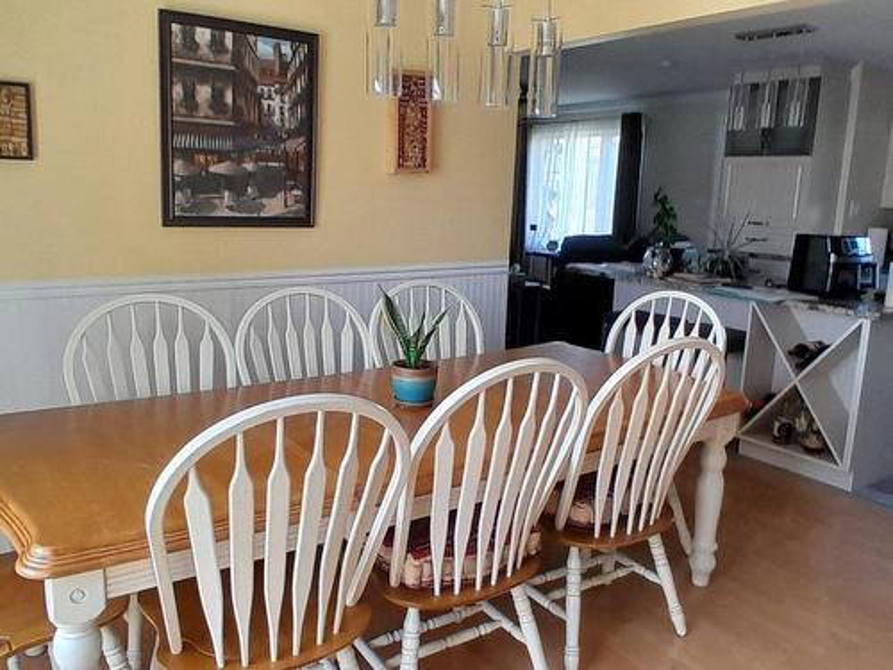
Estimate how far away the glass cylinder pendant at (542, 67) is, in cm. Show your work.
Endpoints: (547, 16), (541, 118)
Actual size ≈ 31.6 cm
Size in the image = √((547 - 541)² + (118 - 16)²) = 102 px
Focal length ≈ 750 px
Distance from the camera = focal length × actual size / size in the image = 750 × 31.6 / 102 = 232.4 cm
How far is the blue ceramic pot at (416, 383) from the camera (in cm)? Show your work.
Endpoints: (423, 360), (423, 407)
Actual size ≈ 12.3 cm
Size in the image = 407 - 360 = 47 px
Distance from the camera = focal length × actual size / size in the image = 750 × 12.3 / 47 = 196.3 cm
